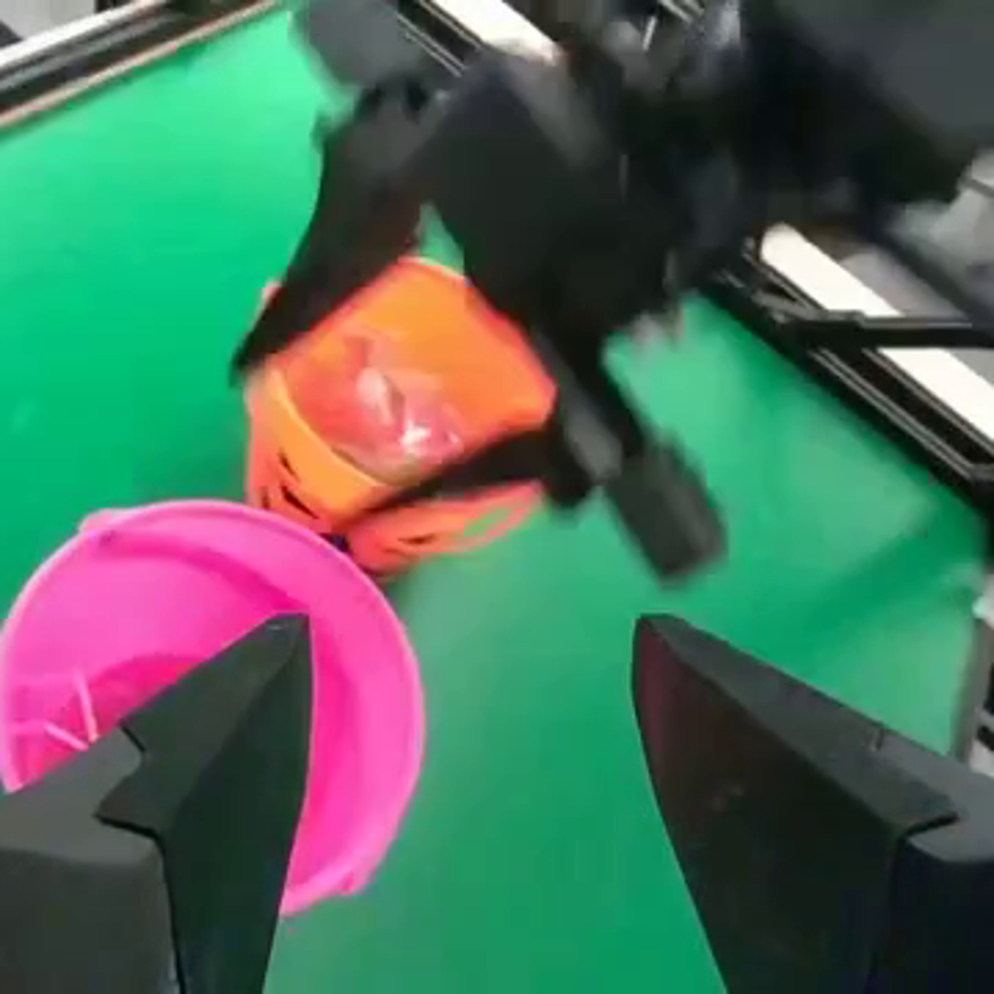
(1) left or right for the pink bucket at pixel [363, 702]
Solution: left
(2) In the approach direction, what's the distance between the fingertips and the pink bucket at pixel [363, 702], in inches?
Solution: 8.4 inches
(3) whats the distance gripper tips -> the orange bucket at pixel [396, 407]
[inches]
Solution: 13.6 inches
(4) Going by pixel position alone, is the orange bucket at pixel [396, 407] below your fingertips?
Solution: no
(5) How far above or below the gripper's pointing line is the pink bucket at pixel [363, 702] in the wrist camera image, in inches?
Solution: down 5.6 inches
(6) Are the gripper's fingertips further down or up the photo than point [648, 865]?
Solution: up
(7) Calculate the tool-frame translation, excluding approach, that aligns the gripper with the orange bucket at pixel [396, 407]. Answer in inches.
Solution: left 0.6 inches, then down 2.0 inches
